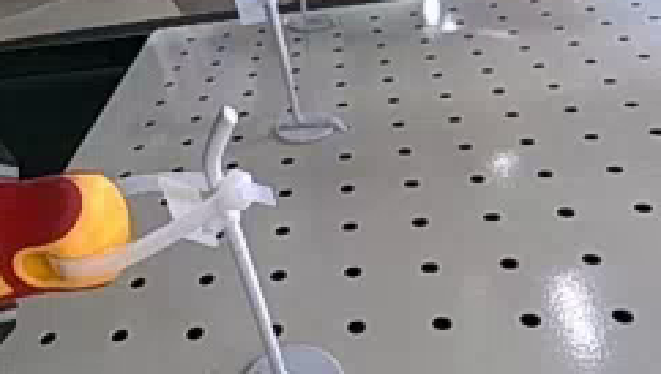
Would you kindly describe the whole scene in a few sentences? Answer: A light grey panel covered with rows of dark round holes fills most of the view, with bright reflections on its shiny surface. Grey metal rods with round bases and bent ends stick out from it. At the left, a red and yellow object has a whitish strap that reaches the nearest rod, and there is a dark area beyond the panel's edge.
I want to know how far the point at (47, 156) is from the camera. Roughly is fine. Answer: Around 38 cm
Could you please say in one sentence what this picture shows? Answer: It shows a close view of a pale perforated panel with metal hooks on it, and a red and yellow object fastened with a whitish strap near one of the hooks.
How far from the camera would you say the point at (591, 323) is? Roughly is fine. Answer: Around 20 cm
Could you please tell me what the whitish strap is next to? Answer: The whitish strap is next to the bent end of the nearest grey metal rod.
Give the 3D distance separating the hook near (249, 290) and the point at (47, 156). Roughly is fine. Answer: Around 28 cm
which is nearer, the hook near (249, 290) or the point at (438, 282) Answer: The hook near (249, 290)
